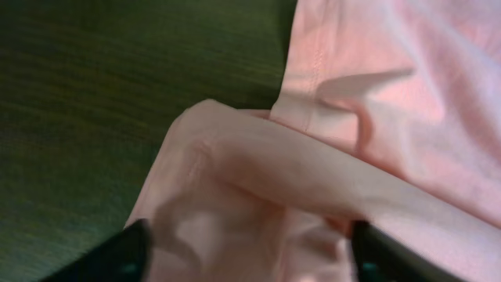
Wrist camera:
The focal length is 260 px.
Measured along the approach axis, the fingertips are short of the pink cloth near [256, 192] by 0.028 metres.
